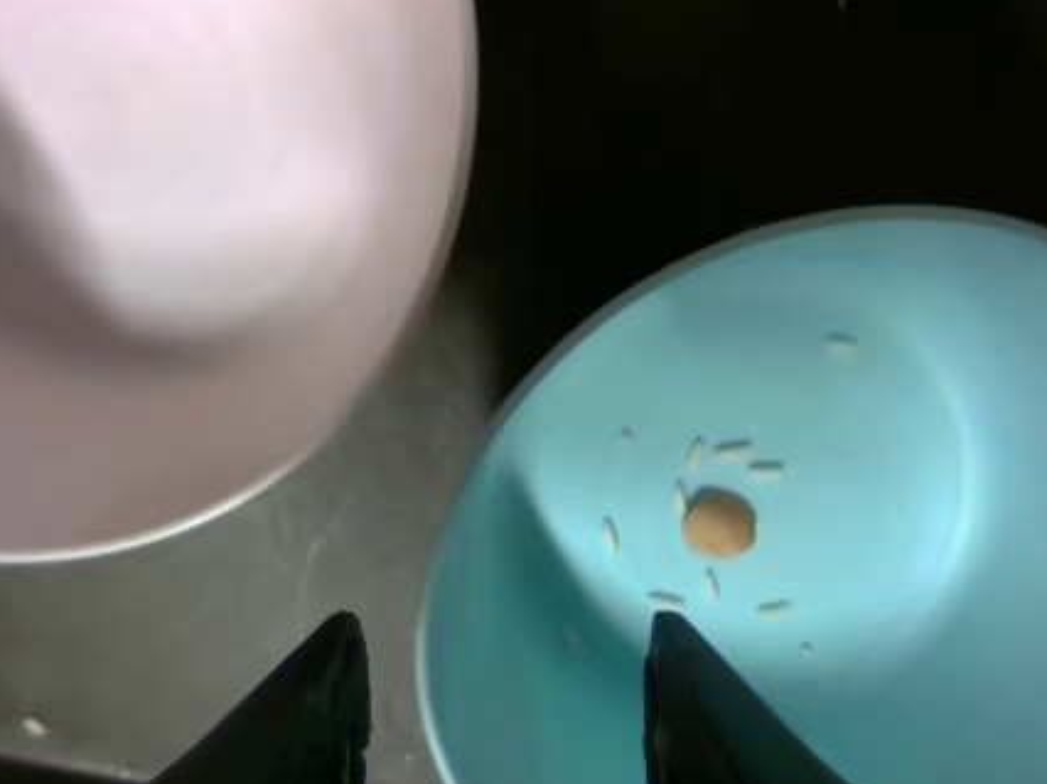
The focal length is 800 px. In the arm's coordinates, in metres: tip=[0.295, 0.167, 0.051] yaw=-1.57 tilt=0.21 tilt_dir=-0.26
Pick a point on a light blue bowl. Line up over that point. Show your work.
Light blue bowl: at (873, 519)
Where the gripper would land: (486, 582)
Error right in the image ≈ 0.075 m
Error up in the image ≈ -0.003 m
Image right, in the arm's axes = (cos(yaw), sin(yaw)) = (cos(-1.57), sin(-1.57)) = (0.001, -1.000)
Image up, in the arm's axes = (-sin(yaw), cos(yaw)) = (1.000, 0.001)
Move = error right × image right + error up × image up = 0.075 × (0.001, -1.000) + (-0.003) × (1.000, 0.001) = (-0.003, -0.075) m
Goal = tip + move = (0.295, 0.167) + (-0.003, -0.075) = (0.292, 0.092) m
Length of the move = √((-0.003)² + (-0.075)²) = 0.075 m
Lined up already (within 0.02 m)? 0.075 ≥ 0.02, so no
